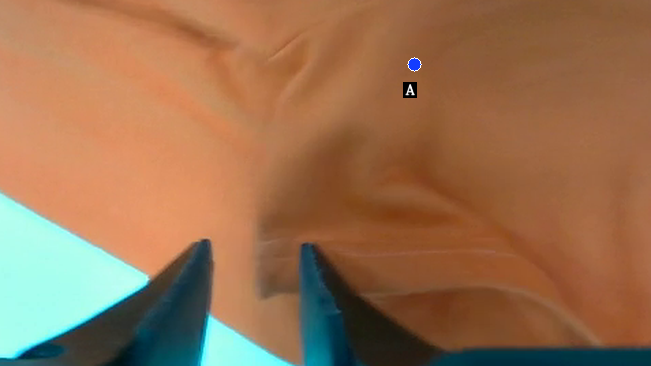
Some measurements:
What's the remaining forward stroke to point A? around 0.039 m
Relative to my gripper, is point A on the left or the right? right
